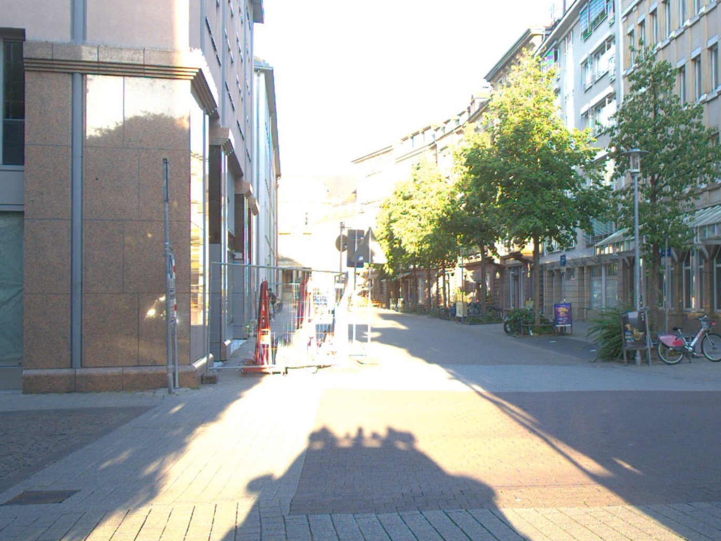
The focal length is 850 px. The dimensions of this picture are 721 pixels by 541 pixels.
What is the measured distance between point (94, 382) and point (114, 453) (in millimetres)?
5351

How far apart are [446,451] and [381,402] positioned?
147 inches

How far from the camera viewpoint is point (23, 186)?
47.3 ft

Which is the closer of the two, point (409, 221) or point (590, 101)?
point (590, 101)

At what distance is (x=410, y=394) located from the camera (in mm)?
13426

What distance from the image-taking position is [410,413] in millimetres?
11497

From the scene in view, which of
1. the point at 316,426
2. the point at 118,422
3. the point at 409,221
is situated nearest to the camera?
the point at 316,426

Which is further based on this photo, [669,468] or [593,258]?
[593,258]

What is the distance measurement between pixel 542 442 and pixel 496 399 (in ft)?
12.0

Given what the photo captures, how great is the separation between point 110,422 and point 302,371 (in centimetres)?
625

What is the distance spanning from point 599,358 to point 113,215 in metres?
13.4

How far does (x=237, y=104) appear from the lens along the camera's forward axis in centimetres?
2780

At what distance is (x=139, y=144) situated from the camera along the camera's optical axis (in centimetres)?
1451

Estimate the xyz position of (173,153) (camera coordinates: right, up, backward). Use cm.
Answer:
(-316, 189, -1460)

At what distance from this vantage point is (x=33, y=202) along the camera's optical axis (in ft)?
46.4

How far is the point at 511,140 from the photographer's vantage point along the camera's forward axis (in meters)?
34.9

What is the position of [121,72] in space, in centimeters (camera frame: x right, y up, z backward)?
(-398, 315, -1440)

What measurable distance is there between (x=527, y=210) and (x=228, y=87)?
14782mm

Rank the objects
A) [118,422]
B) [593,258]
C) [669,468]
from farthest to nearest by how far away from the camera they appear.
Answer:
1. [593,258]
2. [118,422]
3. [669,468]

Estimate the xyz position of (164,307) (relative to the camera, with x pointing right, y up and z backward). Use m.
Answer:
(-3.28, -0.58, -14.51)

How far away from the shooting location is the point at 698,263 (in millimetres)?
31097

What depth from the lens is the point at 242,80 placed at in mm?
30928

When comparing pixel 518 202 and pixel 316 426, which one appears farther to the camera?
pixel 518 202
